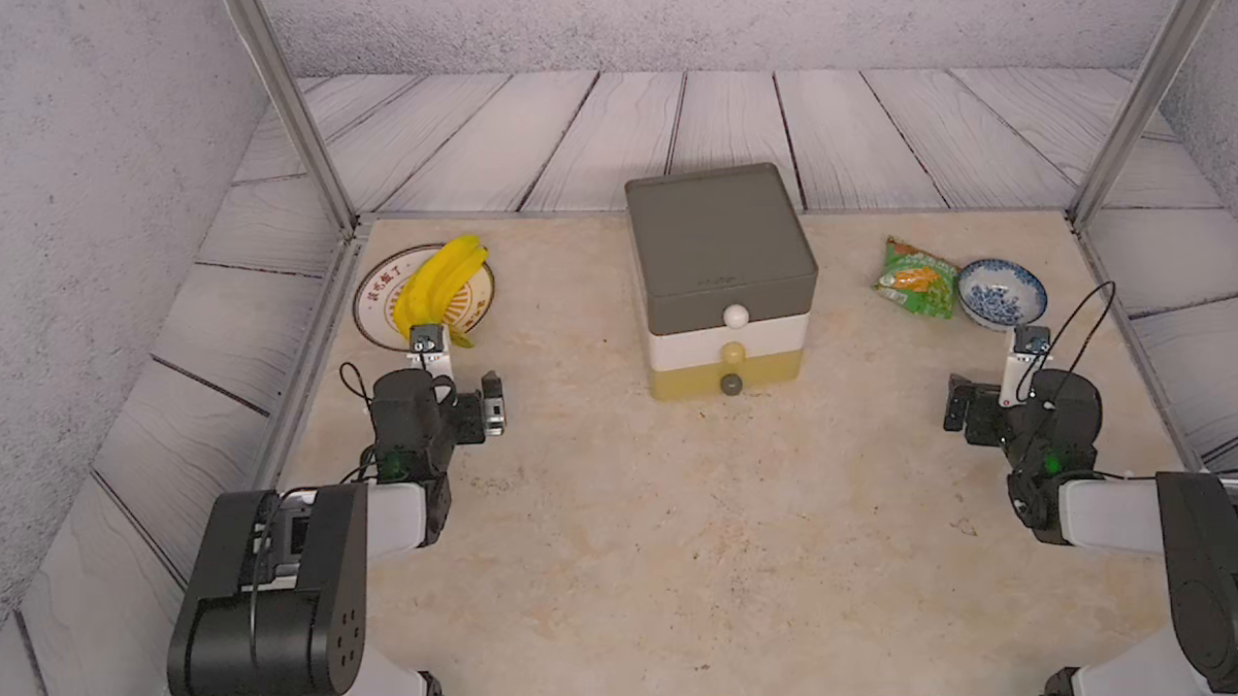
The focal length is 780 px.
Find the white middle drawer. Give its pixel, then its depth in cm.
(766, 337), 94.5 cm
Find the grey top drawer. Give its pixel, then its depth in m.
(718, 247), 0.911 m
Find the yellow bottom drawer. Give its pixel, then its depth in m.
(734, 377), 0.998 m
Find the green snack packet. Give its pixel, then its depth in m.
(917, 280), 1.083 m
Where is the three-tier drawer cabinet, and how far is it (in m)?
(724, 260), 0.896 m
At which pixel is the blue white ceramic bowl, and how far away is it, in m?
(992, 292), 1.117 m
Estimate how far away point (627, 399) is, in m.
1.023
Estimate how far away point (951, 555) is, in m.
0.895
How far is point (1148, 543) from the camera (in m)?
0.568
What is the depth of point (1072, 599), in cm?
85.7
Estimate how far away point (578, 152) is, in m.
1.187
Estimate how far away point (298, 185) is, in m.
1.153
